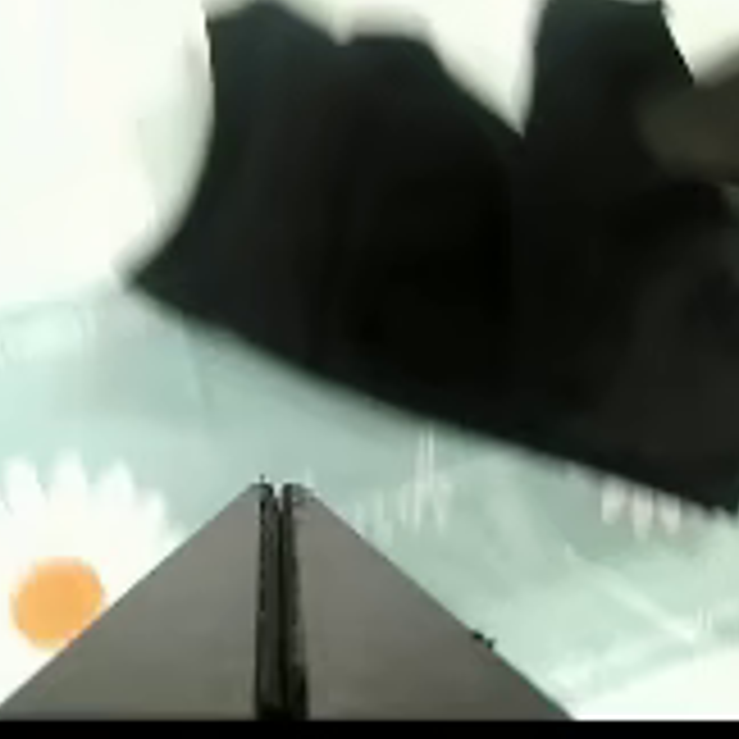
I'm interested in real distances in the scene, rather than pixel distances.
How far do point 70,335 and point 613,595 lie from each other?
29.5cm

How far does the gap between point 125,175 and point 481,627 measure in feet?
0.865

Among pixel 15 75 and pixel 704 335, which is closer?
pixel 15 75

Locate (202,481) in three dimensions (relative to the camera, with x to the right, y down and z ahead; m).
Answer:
(-0.071, 0.048, 0.466)

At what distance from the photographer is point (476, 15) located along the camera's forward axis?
1.786 ft

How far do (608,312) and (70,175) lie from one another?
0.902 feet

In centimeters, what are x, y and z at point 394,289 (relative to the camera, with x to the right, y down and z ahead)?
(1.2, -3.7, 51.2)

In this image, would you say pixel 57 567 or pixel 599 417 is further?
pixel 599 417

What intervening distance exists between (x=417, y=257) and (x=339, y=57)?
0.100 metres

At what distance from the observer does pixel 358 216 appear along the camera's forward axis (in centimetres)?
50.5

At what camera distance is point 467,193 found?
53.1 cm

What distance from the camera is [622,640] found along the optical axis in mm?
555

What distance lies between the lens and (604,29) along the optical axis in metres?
0.563

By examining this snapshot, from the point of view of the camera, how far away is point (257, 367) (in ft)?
1.578

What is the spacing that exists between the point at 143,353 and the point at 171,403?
2.4cm

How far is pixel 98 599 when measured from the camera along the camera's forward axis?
44.3cm

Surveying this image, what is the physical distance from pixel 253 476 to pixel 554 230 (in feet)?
0.648

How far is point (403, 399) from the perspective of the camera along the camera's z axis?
51.1cm

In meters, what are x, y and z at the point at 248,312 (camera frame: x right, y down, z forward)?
(-0.053, -0.025, 0.481)

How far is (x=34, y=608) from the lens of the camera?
43.1 cm
